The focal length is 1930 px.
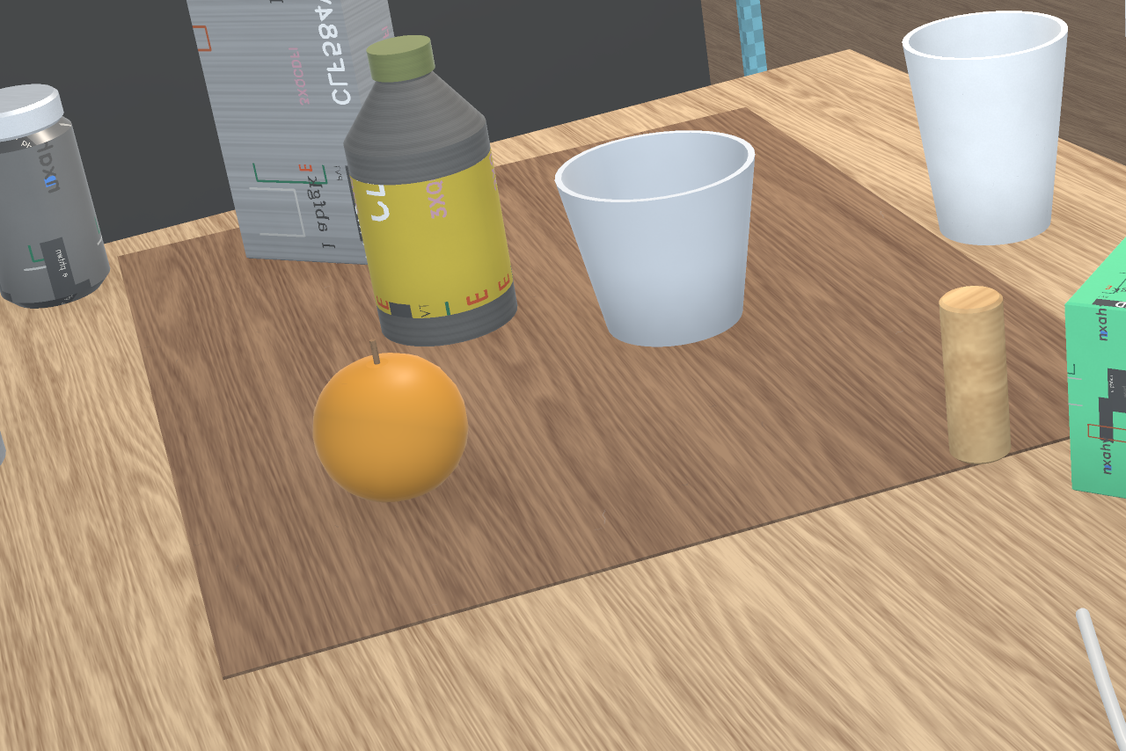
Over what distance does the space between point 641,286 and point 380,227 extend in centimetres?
12.9

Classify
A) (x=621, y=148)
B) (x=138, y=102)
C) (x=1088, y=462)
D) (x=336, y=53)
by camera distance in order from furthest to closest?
(x=138, y=102) > (x=336, y=53) > (x=621, y=148) > (x=1088, y=462)

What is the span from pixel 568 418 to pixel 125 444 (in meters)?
0.206

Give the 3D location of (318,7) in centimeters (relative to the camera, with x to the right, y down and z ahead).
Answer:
(-12.2, -18.5, 96.8)

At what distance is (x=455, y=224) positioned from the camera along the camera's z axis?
2.940 feet

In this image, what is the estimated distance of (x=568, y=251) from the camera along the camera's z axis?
1.005m

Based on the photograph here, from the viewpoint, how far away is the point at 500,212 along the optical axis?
92.2cm

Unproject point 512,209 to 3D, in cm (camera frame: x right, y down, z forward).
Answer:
(-2.8, -9.2, 107.4)

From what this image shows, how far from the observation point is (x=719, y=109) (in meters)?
1.185

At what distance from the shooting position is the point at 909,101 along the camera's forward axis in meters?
1.146

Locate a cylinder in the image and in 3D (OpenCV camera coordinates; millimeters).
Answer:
[976,374], at (155, 0, 724)

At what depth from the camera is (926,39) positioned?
0.943m

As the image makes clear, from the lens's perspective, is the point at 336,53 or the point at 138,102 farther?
the point at 138,102

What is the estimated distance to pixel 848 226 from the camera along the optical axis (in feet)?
3.213

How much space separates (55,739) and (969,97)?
0.499m

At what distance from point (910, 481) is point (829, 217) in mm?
284

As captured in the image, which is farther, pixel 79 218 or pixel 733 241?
pixel 79 218

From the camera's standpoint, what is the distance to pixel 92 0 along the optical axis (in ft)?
4.379
